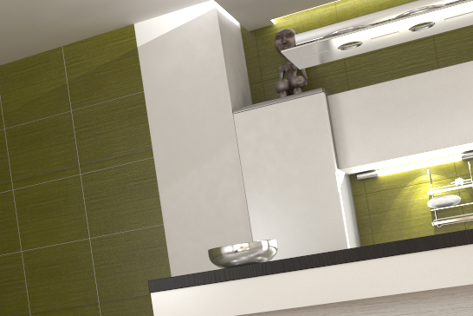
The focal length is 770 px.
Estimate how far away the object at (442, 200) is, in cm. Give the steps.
Edge pixels: (427, 202), (460, 199)
Actual size ~ 19.0 cm
Size in pixels = sqrt((460 - 427)**2 + (202 - 199)**2) = 33 px
Depth = focal length * actual size / size in pixels = 770 * 19.0 / 33 = 443.3 cm
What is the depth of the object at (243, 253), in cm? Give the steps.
Edge pixels: (209, 258), (277, 248)
Actual size ~ 30.7 cm
Size in pixels = sqrt((277 - 209)**2 + (258 - 248)**2) = 69 px
Depth = focal length * actual size / size in pixels = 770 * 30.7 / 69 = 342.6 cm
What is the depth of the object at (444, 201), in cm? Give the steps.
Edge pixels: (427, 203), (460, 198)
Actual size ~ 19.3 cm
Size in pixels = sqrt((460 - 427)**2 + (203 - 198)**2) = 33 px
Depth = focal length * actual size / size in pixels = 770 * 19.3 / 33 = 450.3 cm
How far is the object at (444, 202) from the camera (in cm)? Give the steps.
Edge pixels: (427, 204), (460, 198)
Actual size ~ 19.3 cm
Size in pixels = sqrt((460 - 427)**2 + (204 - 198)**2) = 34 px
Depth = focal length * actual size / size in pixels = 770 * 19.3 / 34 = 437.1 cm
